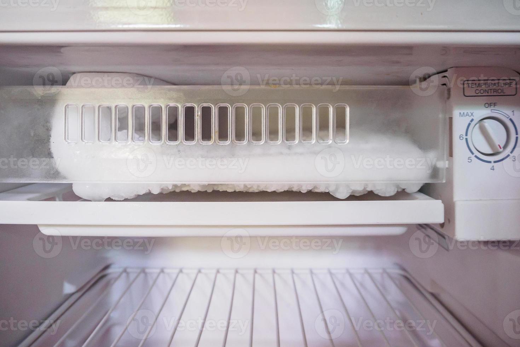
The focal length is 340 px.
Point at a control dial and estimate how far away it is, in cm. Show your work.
Pixel: (489, 136)
Edges: (487, 118), (491, 155)
Size in pixels = sqrt((491 - 487)^2 + (155 - 118)^2) = 37 px
True size: about 2.9 cm
Distance from the camera = focal length * true size / size in pixels = 340 * 2.9 / 37 = 26.6 cm
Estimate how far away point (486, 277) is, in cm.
30.1
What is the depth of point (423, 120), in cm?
26.9
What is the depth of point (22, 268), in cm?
31.9
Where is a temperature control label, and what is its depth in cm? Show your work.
Pixel: (490, 87)
Edges: (463, 88), (516, 87)
Size in pixels = sqrt((516 - 463)^2 + (88 - 87)^2) = 53 px
True size: about 4.1 cm
Distance from the camera = focal length * true size / size in pixels = 340 * 4.1 / 53 = 26.3 cm
